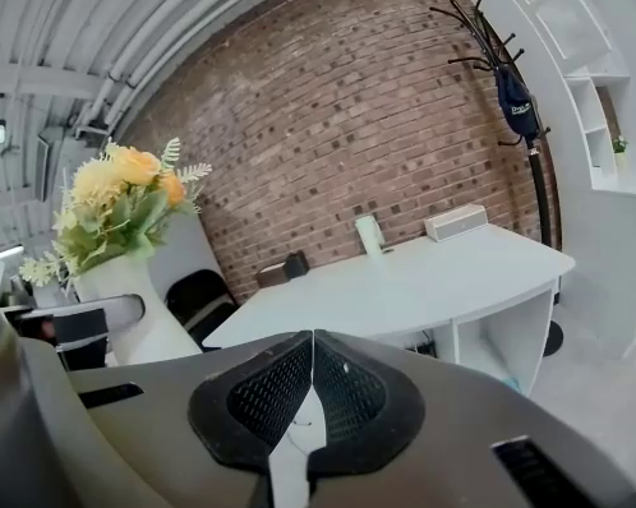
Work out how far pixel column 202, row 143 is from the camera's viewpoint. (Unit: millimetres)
About 1014 mm
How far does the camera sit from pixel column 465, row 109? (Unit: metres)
About 0.659 m
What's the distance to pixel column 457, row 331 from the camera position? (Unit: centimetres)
About 42.2 cm
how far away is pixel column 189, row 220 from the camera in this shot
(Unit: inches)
About 41.1 in
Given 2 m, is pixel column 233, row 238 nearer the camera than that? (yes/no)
Yes
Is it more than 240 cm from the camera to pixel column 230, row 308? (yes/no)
No
